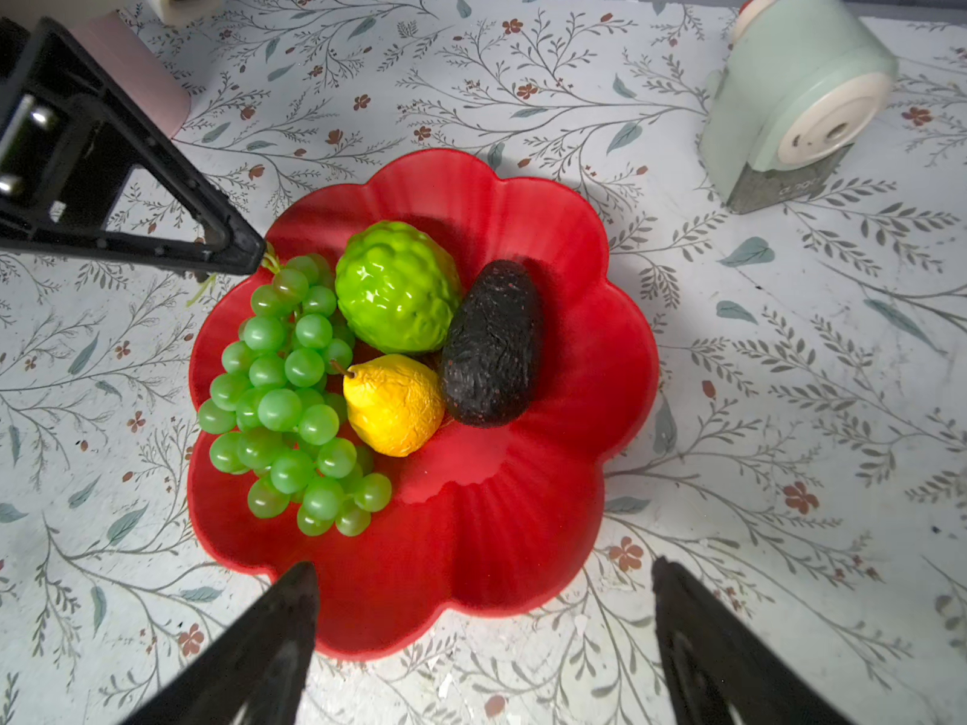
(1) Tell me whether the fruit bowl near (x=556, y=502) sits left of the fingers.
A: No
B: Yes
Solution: A
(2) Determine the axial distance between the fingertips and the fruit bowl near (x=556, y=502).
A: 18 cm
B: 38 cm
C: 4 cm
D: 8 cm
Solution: D
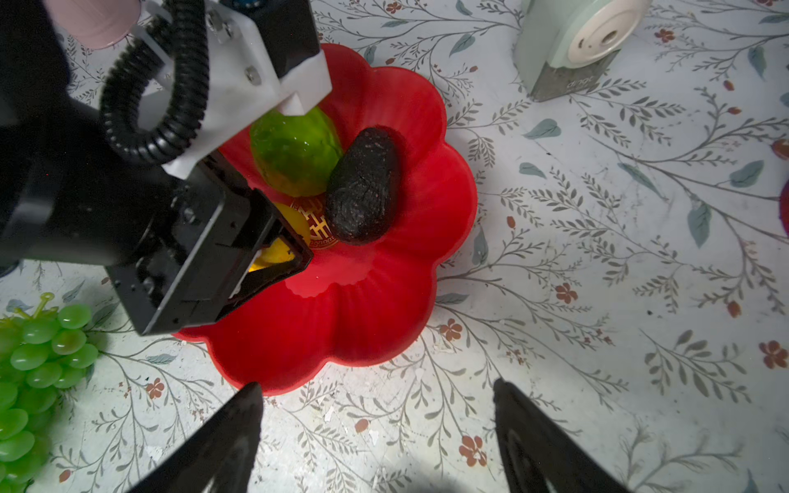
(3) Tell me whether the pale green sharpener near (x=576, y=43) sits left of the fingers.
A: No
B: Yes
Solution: A
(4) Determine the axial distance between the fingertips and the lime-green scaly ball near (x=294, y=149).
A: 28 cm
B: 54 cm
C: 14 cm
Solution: C
